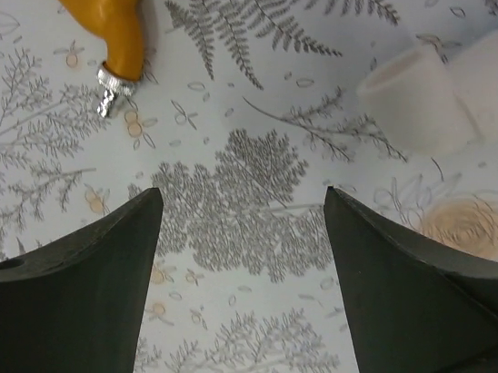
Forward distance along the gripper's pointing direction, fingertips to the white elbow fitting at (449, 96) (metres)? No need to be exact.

0.02 m

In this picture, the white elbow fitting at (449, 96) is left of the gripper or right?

Right

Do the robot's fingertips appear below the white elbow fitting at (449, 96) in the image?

Yes

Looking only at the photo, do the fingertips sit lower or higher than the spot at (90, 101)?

Lower

